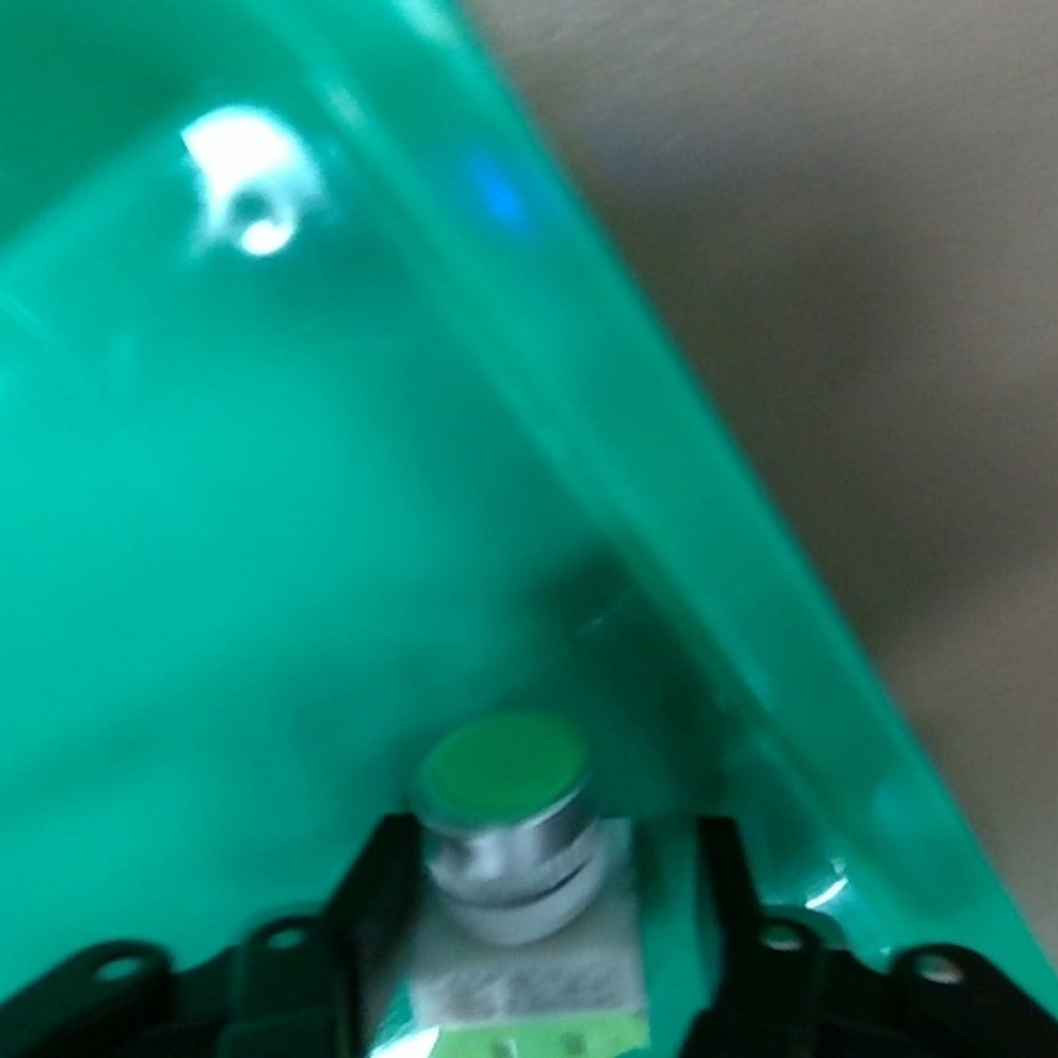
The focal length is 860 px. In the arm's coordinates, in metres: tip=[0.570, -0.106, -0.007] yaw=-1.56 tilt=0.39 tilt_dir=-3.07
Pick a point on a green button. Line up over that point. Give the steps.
Green button: at (508, 765)
Spot straight below the gripper: (557, 861)
Error right in the picture ≈ -0.005 m
Error up in the picture ≈ 0.043 m
Picture right, in the arm's axes = (cos(yaw), sin(yaw)) = (cos(-1.56), sin(-1.56)) = (0.011, -1.000)
Picture up, in the arm's axes = (-sin(yaw), cos(yaw)) = (1.000, 0.011)
Move = error right × picture right + error up × picture up = -0.005 × (0.011, -1.000) + 0.043 × (1.000, 0.011) = (0.043, 0.005) m
Target = tip + move = (0.570, -0.106) + (0.043, 0.005) = (0.613, -0.101) m
Distance to move = √(0.043² + 0.005²) = 0.043 m
Lined up before the move (within 0.02 m)? 0.043 ≥ 0.02, so no
